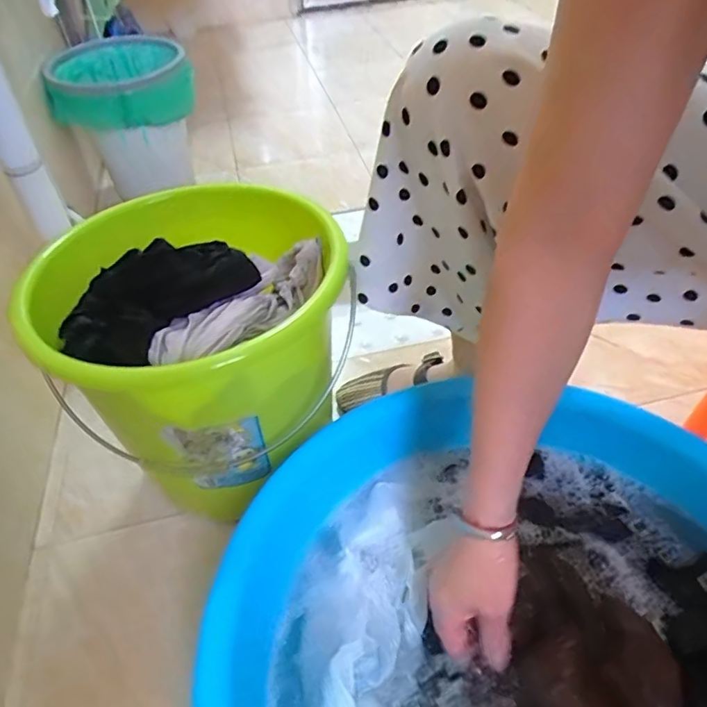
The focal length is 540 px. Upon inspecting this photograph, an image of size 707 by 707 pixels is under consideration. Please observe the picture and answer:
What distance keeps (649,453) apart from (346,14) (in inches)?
82.75

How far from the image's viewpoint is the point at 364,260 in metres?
0.52

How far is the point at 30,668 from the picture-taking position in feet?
1.80

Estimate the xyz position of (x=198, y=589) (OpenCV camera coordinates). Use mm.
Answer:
(-171, 260, 598)

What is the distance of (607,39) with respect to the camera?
10.11 inches

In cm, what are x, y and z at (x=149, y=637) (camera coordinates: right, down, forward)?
(-21.1, 29.4, 56.2)

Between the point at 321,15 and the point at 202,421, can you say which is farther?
the point at 321,15

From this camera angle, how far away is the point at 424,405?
0.56 meters

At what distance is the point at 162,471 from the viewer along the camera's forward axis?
0.55 meters

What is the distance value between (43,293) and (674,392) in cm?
80.4

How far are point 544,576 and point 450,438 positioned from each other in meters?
0.16

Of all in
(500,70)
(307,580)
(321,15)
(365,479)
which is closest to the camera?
(500,70)

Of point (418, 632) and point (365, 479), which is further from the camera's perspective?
point (365, 479)

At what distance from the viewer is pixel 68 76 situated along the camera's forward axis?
40.35 inches

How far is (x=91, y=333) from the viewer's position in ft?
1.61

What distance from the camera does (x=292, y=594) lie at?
504mm

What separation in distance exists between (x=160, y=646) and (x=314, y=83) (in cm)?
186.7

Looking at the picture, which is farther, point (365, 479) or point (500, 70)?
point (365, 479)

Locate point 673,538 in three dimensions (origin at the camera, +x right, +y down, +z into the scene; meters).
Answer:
(0.296, 0.171, 0.503)

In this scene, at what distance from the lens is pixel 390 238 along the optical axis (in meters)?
0.51

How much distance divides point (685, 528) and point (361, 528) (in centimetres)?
30.5

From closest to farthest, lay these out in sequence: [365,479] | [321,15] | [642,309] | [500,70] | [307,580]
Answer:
[500,70], [642,309], [307,580], [365,479], [321,15]

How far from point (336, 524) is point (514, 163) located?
37.3cm
